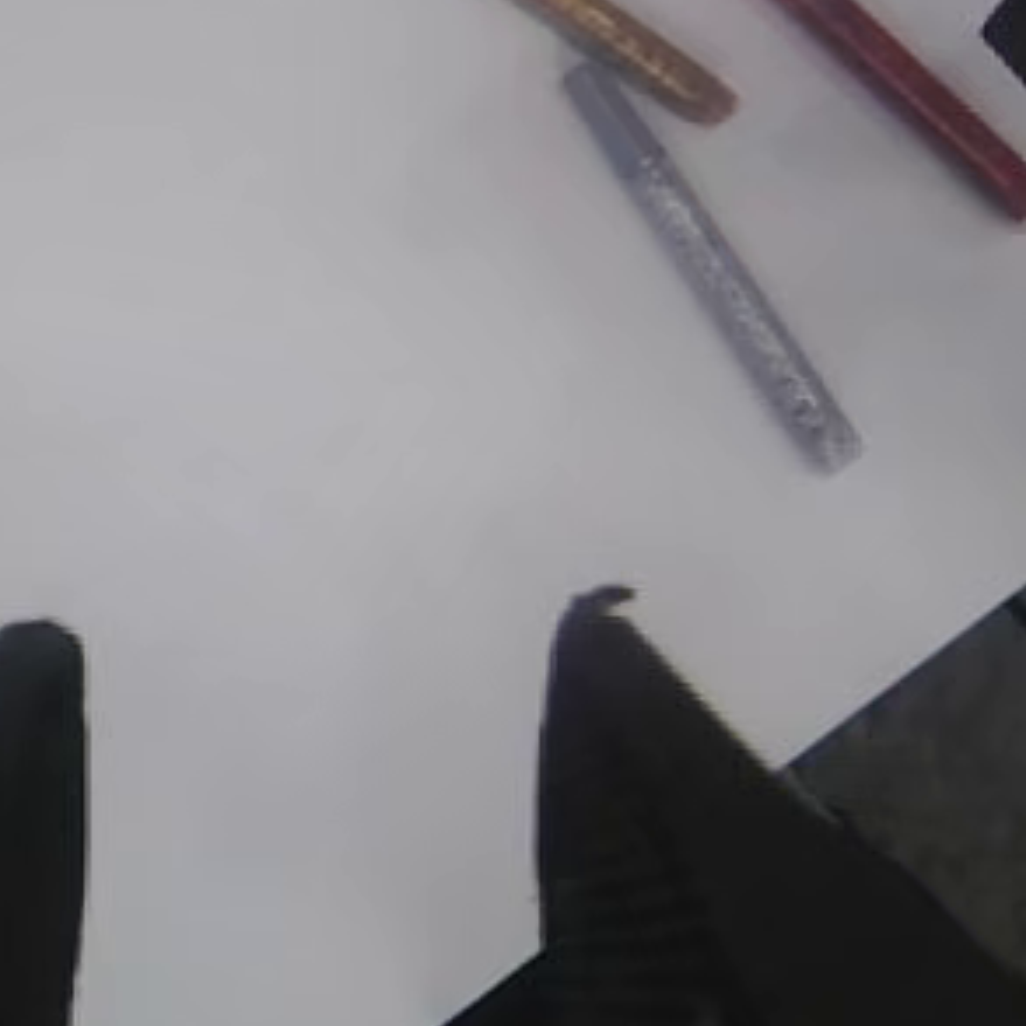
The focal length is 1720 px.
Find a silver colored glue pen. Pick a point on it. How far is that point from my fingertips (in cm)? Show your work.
Where the fingertips would meet: at (318, 744), depth ≈ 12.0 cm
Silver colored glue pen: at (628, 145), depth ≈ 45.8 cm
Ahead = object depth - fingertip depth = 45.8 - 12.0 = 33.8 cm
Right of the fingertips ≈ 8.9 cm
Down from the fingertips ≈ -7.0 cm
Total distance = √(ahead² + right² + down²) = √(33.8² + 8.9² + (-7.0)²) = 35.6 cm
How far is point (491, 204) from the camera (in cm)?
45.9
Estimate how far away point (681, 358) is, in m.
0.465
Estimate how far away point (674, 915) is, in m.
0.087
